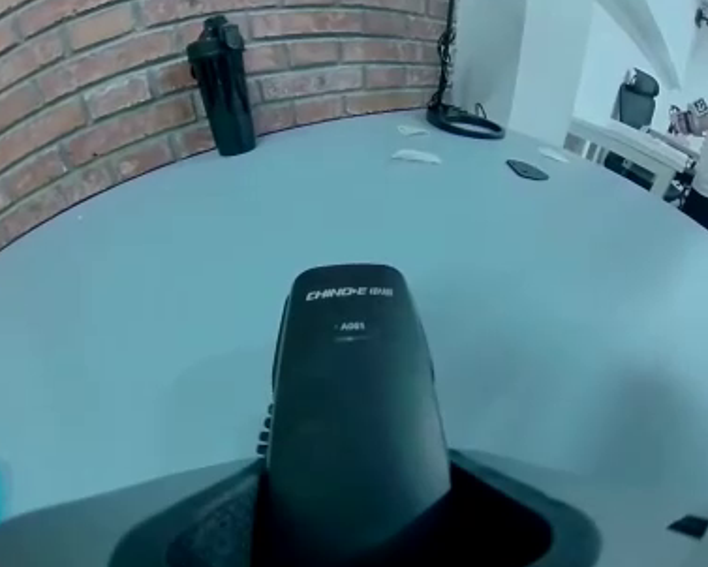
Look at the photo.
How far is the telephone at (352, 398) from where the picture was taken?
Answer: 9.3 centimetres.
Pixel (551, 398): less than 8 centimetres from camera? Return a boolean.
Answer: False
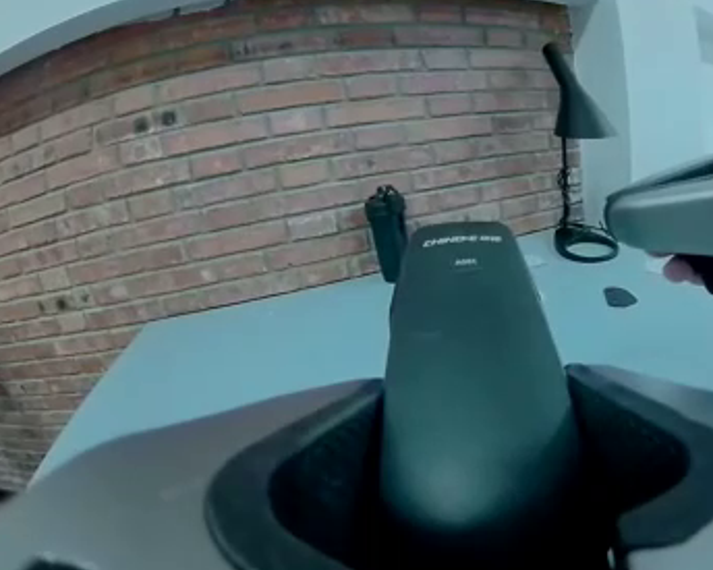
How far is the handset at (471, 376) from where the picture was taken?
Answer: 9.5 centimetres.
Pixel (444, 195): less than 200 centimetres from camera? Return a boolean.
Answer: True
